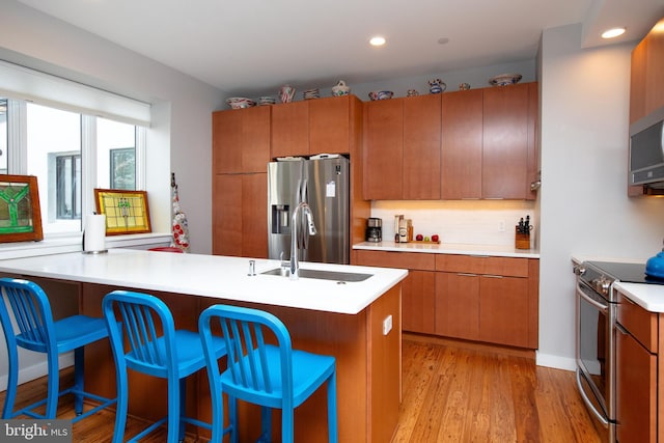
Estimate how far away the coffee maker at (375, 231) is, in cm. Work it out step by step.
Edge pixels: (374, 217), (373, 242)
True span: about 26.9 cm
Span in the image = sqrt((374 - 373)^2 + (242 - 217)^2) = 25 px
Focal length: about 380 px
Distance = focal length * true span / span in the image = 380 * 26.9 / 25 = 408.9 cm
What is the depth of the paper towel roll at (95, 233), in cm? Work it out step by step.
Edge pixels: (94, 213), (94, 253)
True span: about 28.4 cm
Span in the image = 253 - 213 = 40 px
Distance = focal length * true span / span in the image = 380 * 28.4 / 40 = 269.8 cm
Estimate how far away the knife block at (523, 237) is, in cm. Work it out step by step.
Edge pixels: (522, 228), (522, 249)
True span: about 19.5 cm
Span in the image = 249 - 228 = 21 px
Distance = focal length * true span / span in the image = 380 * 19.5 / 21 = 352.9 cm
